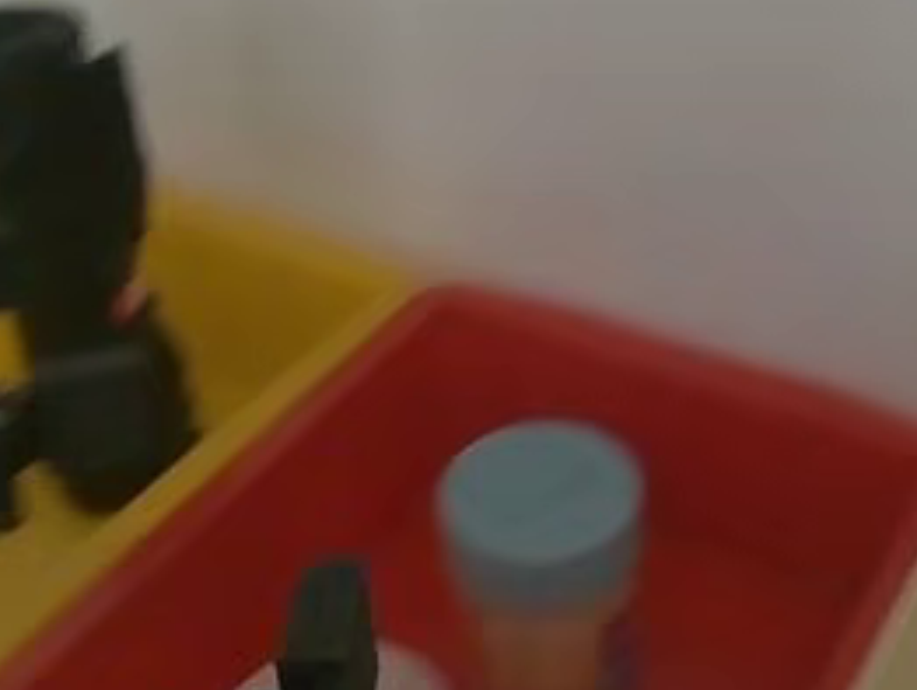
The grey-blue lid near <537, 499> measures 5 centimeters across.
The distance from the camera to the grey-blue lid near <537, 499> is 34 centimeters.
